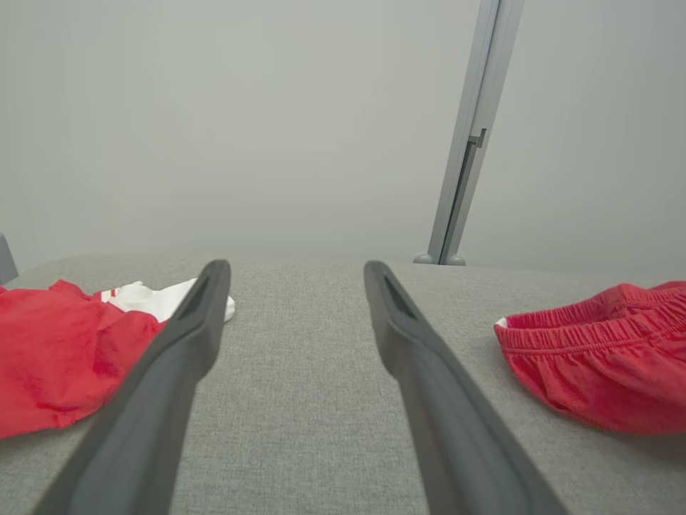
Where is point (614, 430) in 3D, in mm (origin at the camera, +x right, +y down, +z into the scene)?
(174, 111, 236)

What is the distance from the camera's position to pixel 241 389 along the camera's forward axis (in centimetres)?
24.4

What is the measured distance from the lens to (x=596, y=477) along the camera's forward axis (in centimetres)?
21.6

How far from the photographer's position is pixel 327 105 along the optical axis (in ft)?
2.034

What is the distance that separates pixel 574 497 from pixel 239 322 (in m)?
0.258

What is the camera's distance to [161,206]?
0.685 metres

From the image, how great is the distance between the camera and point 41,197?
66.0cm

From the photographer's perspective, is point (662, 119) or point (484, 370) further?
point (662, 119)

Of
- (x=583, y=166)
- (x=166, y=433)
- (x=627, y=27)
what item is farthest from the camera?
(x=583, y=166)

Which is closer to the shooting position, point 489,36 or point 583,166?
point 489,36

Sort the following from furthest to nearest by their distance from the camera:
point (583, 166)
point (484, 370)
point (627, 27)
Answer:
1. point (583, 166)
2. point (627, 27)
3. point (484, 370)

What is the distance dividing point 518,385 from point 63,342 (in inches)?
12.83

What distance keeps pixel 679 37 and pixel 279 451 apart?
2.864 ft

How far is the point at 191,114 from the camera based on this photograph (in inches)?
24.03

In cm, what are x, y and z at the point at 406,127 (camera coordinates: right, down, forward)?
(11.7, -23.7, 64.7)

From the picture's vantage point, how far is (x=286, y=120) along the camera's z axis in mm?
626

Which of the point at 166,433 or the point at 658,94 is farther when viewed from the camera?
the point at 658,94

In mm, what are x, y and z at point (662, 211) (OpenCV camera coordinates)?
(648, -94, 745)

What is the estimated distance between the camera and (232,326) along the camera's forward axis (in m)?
0.304

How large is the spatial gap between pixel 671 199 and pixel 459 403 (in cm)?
93.5

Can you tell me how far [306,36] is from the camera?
56.9 cm

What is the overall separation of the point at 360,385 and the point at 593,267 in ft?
2.480

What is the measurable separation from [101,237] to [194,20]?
0.482 m
